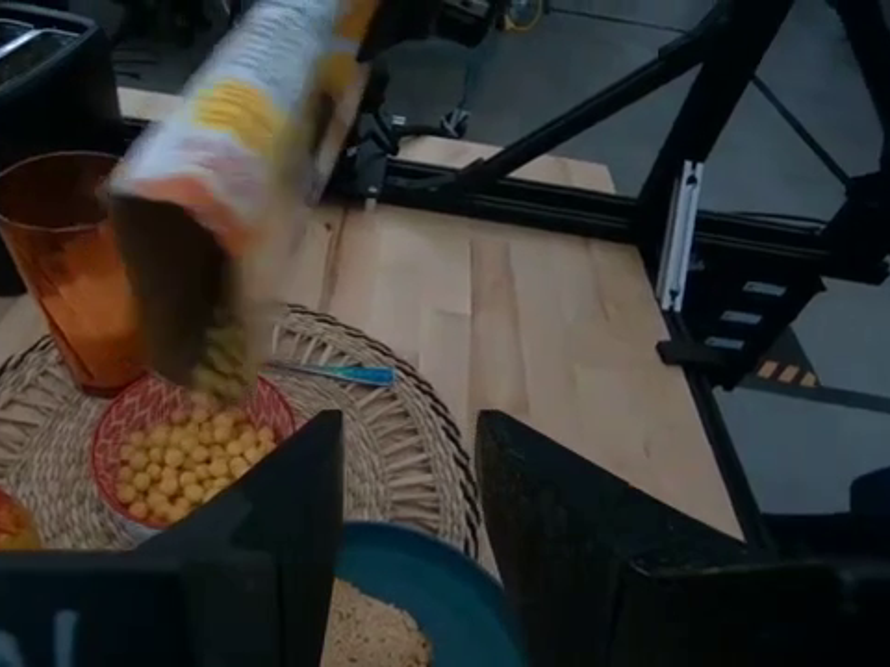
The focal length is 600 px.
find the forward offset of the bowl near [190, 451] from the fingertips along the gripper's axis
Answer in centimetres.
21.5 centimetres in the pointing direction.
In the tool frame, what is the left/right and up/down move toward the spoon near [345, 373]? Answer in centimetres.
Shift 2.8 centimetres left and 13.8 centimetres down.
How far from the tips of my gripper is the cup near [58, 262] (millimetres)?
Estimated at 315 millimetres.
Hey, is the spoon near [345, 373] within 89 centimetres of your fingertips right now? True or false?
True
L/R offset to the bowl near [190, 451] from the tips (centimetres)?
I'd say 11.5 centimetres left.
